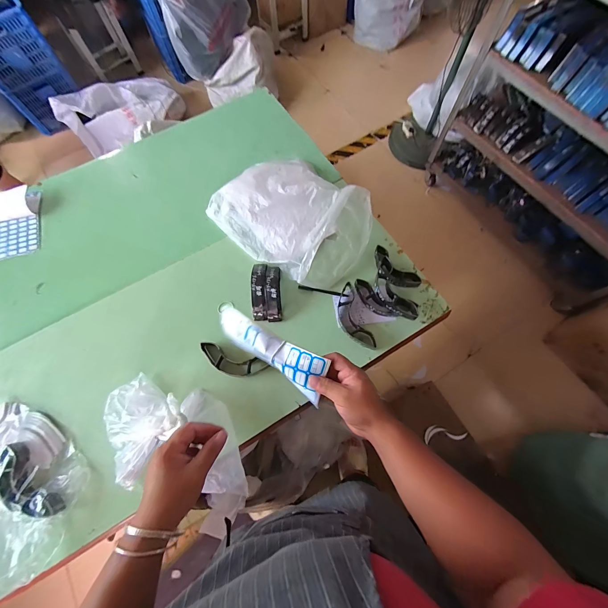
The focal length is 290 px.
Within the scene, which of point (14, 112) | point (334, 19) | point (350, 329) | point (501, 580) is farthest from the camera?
point (334, 19)

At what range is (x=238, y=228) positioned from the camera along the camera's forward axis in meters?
0.838

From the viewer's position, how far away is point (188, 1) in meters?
1.504

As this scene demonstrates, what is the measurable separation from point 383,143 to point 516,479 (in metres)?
1.932

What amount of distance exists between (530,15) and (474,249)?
3.211 feet

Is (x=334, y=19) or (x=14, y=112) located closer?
(x=14, y=112)

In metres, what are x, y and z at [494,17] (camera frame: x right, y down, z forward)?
(0.673, -1.013, 1.025)

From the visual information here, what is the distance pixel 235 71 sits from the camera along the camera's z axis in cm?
176.1

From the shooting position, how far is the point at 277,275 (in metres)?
0.787

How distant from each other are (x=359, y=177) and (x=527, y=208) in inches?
37.37

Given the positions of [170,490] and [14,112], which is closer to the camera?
[170,490]

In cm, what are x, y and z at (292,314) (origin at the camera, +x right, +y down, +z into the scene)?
(-3.2, 3.0, 78.6)

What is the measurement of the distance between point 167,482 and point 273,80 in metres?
2.480

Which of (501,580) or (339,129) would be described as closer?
(501,580)

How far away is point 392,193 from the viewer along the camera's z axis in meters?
1.868

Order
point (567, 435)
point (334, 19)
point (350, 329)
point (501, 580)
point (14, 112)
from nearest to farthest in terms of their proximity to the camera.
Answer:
point (501, 580) < point (350, 329) < point (567, 435) < point (14, 112) < point (334, 19)

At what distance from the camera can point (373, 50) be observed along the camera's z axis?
2.147 metres

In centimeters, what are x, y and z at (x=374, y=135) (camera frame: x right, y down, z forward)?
(46.9, -111.9, 192.5)

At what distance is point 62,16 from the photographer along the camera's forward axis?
1.733m

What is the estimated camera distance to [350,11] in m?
2.084

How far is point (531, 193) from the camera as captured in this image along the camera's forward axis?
1.325 meters

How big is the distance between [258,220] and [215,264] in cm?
17.2

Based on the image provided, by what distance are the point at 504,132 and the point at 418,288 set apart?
1.046m
